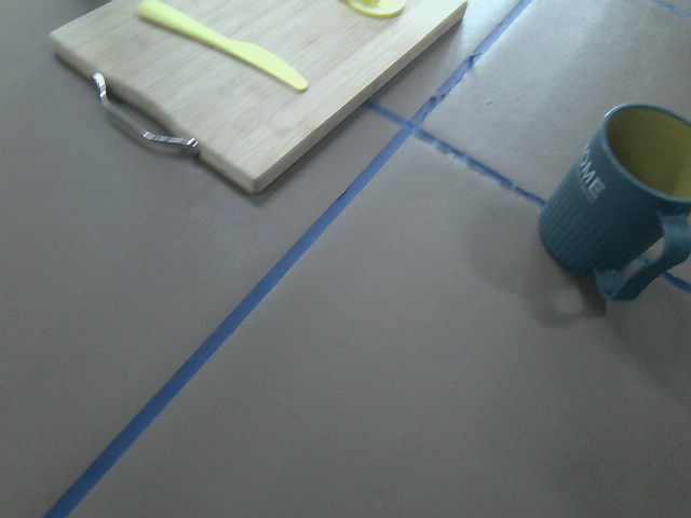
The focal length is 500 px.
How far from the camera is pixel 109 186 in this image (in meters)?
0.368

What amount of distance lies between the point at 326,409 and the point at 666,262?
0.226 m

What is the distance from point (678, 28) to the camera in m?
0.583

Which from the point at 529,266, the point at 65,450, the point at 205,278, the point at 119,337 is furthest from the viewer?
the point at 529,266

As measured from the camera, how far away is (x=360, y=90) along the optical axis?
0.434m

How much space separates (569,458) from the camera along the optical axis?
0.996 ft

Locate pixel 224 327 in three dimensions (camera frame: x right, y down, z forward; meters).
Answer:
(-0.078, 0.042, 0.321)

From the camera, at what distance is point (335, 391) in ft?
1.011

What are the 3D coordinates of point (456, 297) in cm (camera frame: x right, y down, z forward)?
(7.8, 2.5, 35.5)

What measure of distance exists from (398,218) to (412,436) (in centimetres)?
16.2

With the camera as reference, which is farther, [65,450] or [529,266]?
[529,266]

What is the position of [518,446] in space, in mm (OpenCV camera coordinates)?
(104, 112, 304)

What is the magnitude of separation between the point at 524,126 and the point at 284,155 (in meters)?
0.226

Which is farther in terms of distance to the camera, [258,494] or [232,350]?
[232,350]

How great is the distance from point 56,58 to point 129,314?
10.31 inches

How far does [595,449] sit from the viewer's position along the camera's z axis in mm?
308

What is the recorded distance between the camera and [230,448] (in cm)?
28.3

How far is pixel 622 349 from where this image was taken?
0.348 meters

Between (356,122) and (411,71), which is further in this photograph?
(411,71)

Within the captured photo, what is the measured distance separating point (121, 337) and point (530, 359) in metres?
0.264

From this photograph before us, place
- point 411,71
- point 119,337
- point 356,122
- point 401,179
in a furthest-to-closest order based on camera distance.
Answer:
point 411,71 → point 356,122 → point 401,179 → point 119,337

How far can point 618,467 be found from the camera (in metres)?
0.304

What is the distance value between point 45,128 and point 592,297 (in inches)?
17.08
